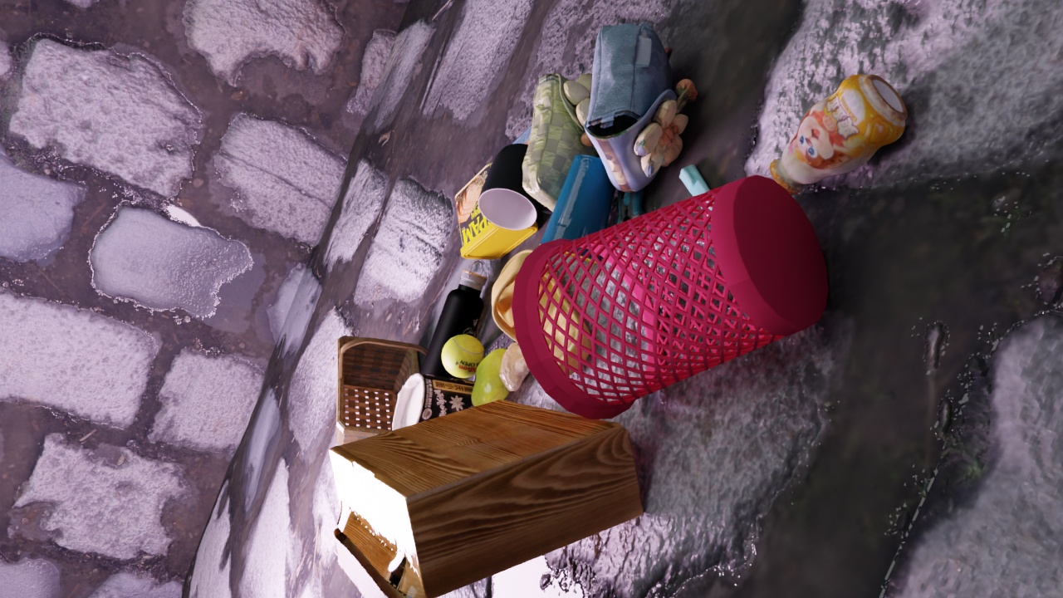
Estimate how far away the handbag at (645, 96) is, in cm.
87.8
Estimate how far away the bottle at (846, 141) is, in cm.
62.6
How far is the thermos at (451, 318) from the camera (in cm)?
121.6
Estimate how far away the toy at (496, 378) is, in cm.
103.2
